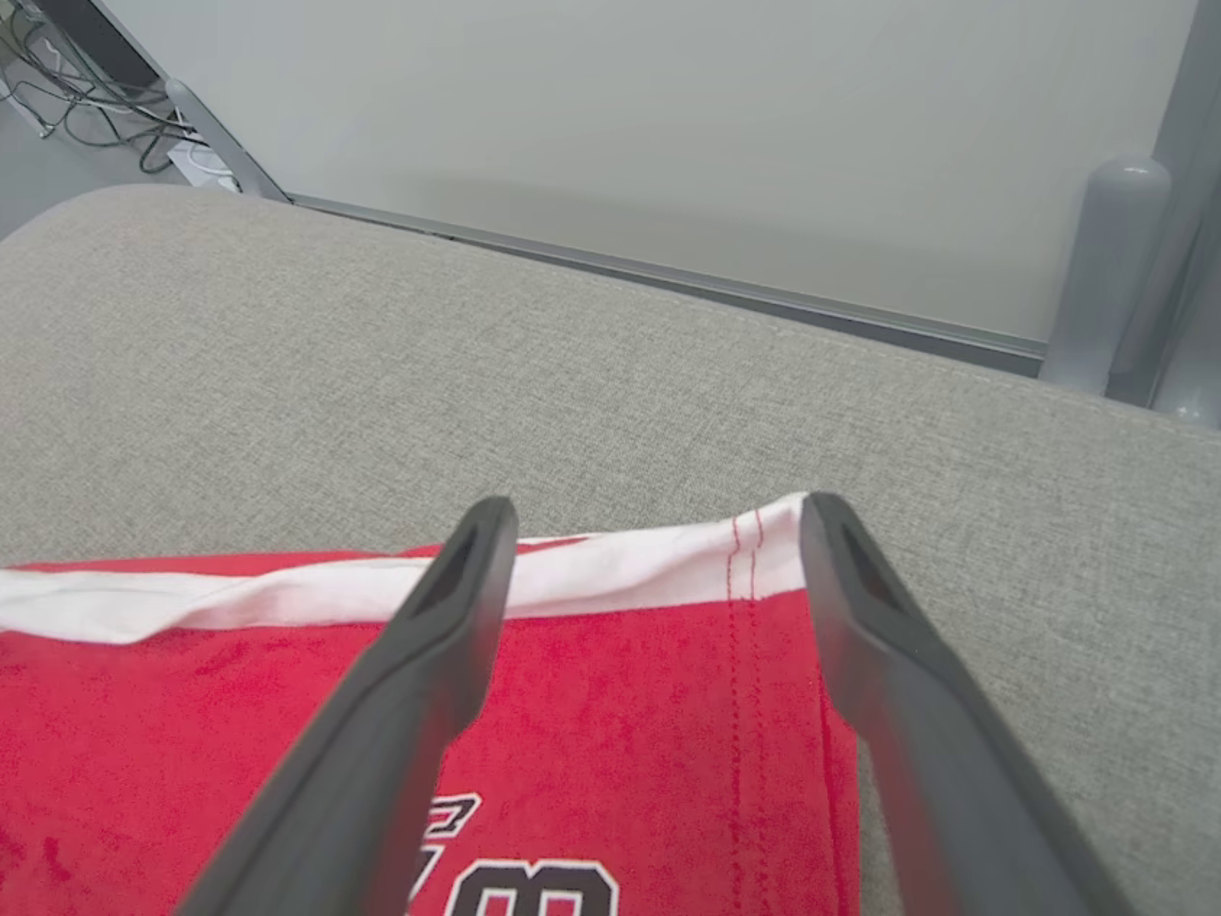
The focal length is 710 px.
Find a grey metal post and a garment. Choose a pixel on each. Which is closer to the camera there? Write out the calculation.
Grey metal post: pixel (1127, 187), depth ≈ 36.5 cm
Garment: pixel (7, 730), depth ≈ 18.4 cm
Depths: 18.4 < 36.5
Closer: garment
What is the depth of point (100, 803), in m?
0.172
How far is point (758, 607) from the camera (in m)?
0.161
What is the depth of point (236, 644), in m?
0.184
